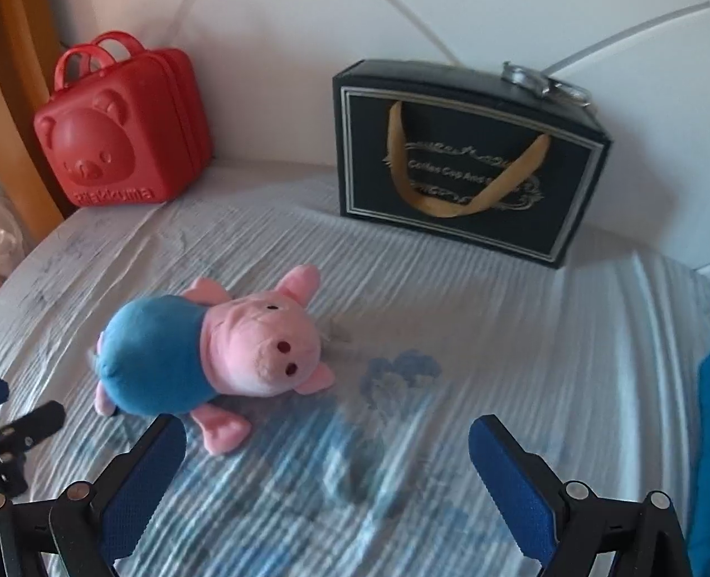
### Depth check: is the point at (583, 422) in front of the point at (555, 371) from the camera's point of view? Write 1 for yes and 0 for no.
1

### Given the point at (74, 255) and the point at (151, 307), return the one farther from the camera.
the point at (74, 255)

### With the point at (444, 95) as zero, what's the depth of the point at (197, 111)? I need it in cm.
16.0 cm

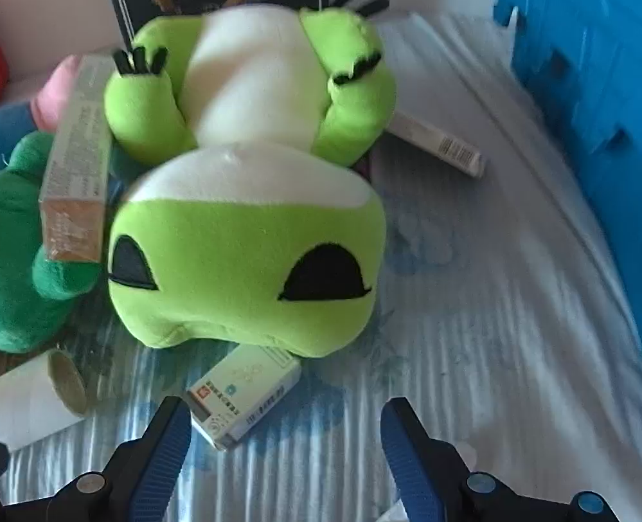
### Depth check: is the small white box @ (243, 396) in front of the point at (45, 155) from the camera's point of view? Write 1 for yes and 0 for no.
1

### Given the point at (222, 461) and the lime green frog plush @ (249, 248), return the one farther from the camera.
the point at (222, 461)

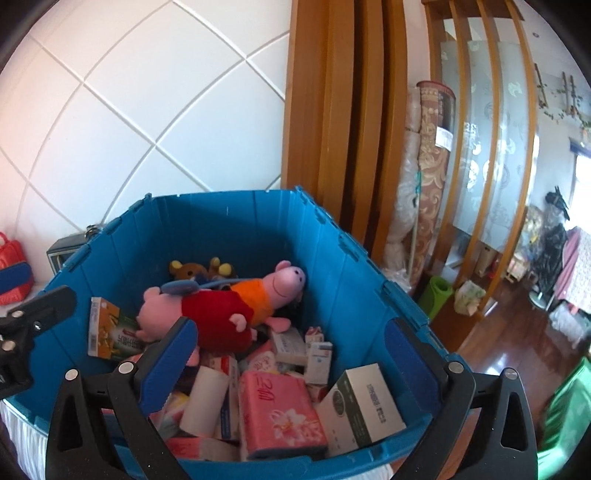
### Depth check: is the grey-white box @ (362, 406) in front of the wooden partition @ (340, 110) from the camera's point of view? Write 1 for yes and 0 for no.
1

### Given the point at (174, 278) and the point at (427, 145), return the one farther from the camera.
the point at (427, 145)

